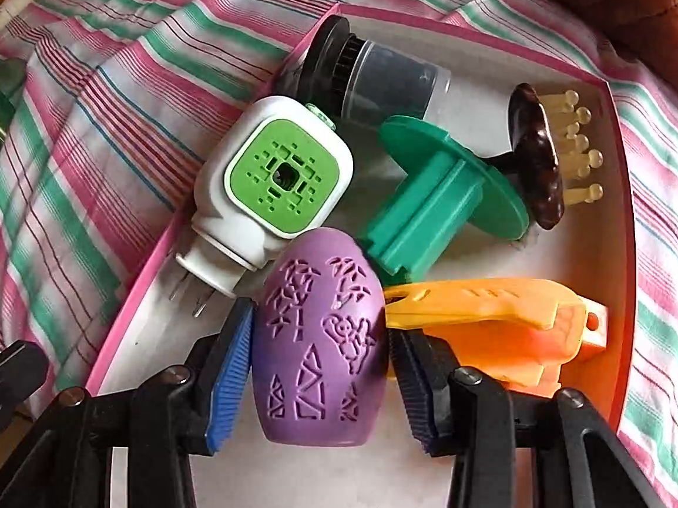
Does a 10 centimeters opening suffice to grasp the purple cup located at (321, 339) across its width? Return a boolean.
true
What's farther from the viewpoint: the striped bedsheet located at (147, 53) or the purple cup located at (321, 339)?
the striped bedsheet
